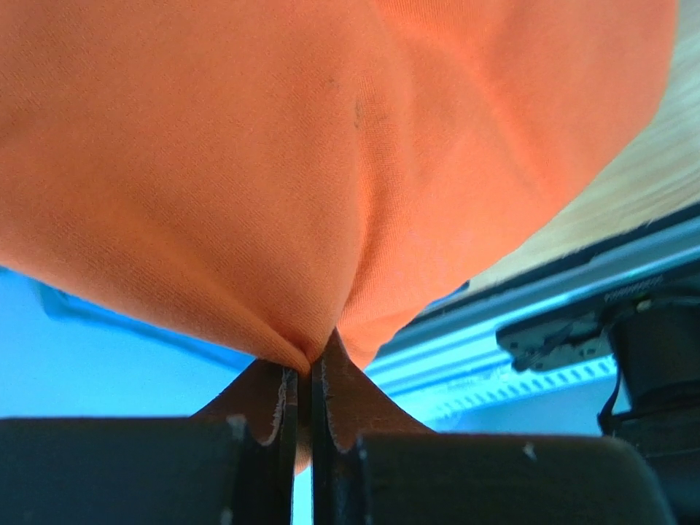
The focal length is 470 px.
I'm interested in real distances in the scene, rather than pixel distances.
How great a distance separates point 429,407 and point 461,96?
36.9cm

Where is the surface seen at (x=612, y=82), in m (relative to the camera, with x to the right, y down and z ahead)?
(0.101, -0.070, 0.192)

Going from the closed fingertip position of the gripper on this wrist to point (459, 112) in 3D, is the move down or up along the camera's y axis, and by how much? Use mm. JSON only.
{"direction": "up", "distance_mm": 74}

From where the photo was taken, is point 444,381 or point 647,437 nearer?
point 647,437

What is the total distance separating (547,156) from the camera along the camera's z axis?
0.20 metres

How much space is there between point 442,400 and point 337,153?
0.37 meters

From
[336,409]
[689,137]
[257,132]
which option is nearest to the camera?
[336,409]

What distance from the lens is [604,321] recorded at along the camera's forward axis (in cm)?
33.5

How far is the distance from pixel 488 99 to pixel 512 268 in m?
0.17

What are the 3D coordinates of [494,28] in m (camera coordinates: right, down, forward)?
(0.049, -0.081, 0.167)

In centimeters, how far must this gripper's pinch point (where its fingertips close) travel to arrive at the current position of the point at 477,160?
9.3

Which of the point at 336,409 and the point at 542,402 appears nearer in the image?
the point at 336,409

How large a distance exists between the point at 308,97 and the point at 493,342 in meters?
0.28

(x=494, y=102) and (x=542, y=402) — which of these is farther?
(x=542, y=402)

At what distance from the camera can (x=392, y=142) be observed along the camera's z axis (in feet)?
0.54

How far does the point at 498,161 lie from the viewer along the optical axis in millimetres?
189

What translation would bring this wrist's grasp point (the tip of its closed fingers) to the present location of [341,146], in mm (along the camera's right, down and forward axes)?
(11, -58, 7)

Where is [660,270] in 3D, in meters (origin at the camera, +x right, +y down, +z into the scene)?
(0.190, 0.005, 0.306)

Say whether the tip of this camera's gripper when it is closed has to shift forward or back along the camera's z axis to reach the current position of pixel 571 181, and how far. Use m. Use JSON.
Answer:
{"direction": "forward", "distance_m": 0.061}

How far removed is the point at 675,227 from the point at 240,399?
30.3 cm

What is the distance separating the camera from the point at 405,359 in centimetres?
40.5

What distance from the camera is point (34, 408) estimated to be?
1.015 feet

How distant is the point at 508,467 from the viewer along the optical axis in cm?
3.2

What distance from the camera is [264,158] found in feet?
0.48

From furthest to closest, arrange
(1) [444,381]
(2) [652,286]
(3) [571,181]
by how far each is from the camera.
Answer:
1. (1) [444,381]
2. (2) [652,286]
3. (3) [571,181]

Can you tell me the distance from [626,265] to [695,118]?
0.11 metres

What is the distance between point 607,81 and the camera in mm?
191
